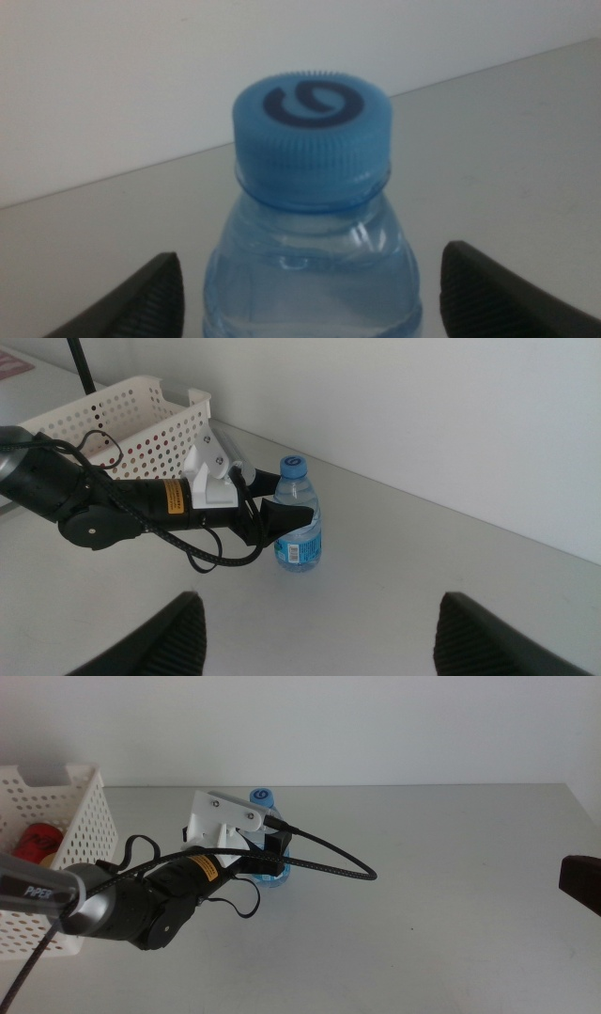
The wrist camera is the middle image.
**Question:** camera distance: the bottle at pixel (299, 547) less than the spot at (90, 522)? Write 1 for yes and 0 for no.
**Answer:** 0

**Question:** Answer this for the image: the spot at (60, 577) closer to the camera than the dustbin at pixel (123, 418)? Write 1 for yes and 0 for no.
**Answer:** 1

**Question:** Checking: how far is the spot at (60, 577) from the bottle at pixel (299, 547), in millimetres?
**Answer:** Straight line: 343 millimetres.

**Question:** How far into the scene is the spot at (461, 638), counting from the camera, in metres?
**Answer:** I'd estimate 0.101 metres.

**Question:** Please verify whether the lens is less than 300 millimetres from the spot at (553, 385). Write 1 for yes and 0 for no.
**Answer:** 0

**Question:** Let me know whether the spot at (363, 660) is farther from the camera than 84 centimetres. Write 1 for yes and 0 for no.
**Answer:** 0

